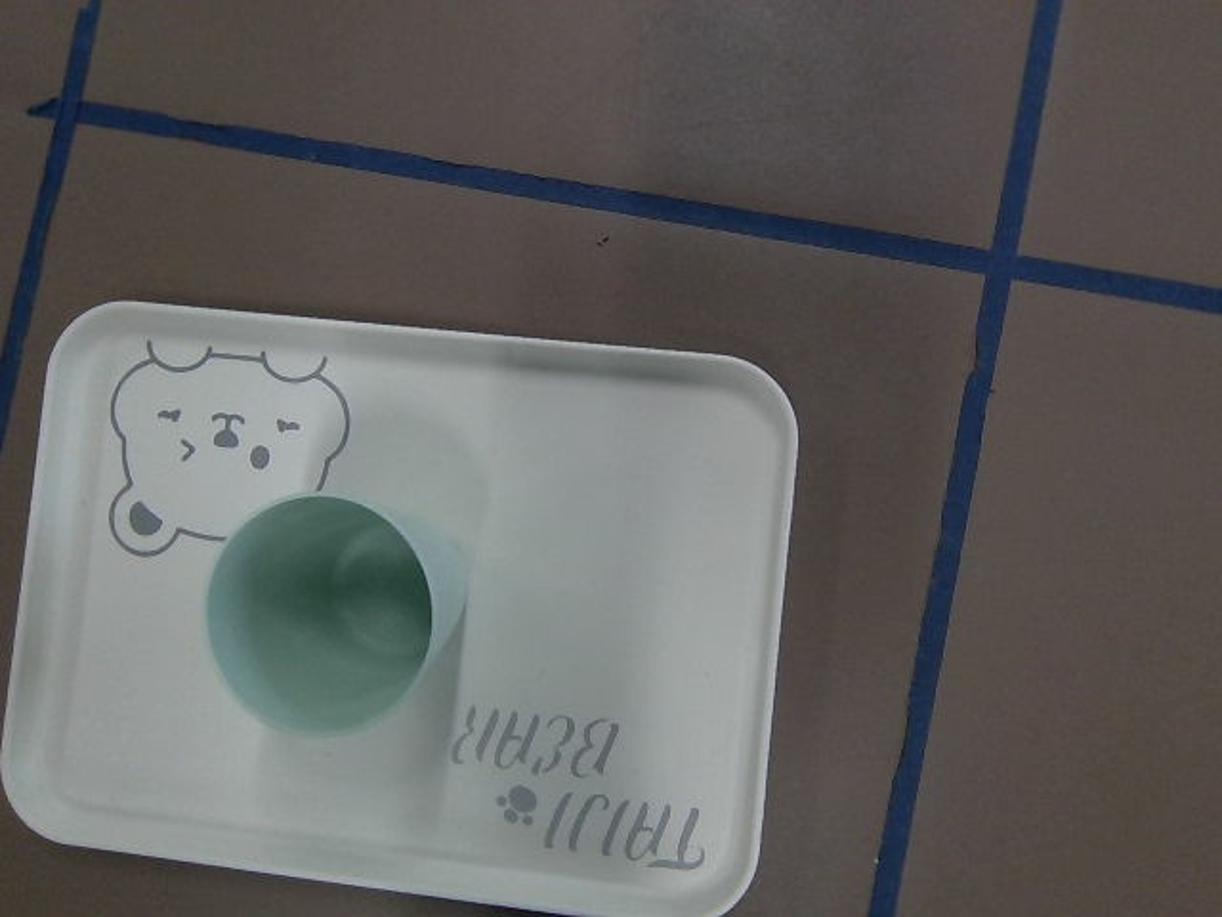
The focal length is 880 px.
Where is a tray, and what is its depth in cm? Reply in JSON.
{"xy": [631, 554], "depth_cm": 35.4}
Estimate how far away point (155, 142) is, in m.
0.378
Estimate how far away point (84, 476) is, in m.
0.369
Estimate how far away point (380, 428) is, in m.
0.364
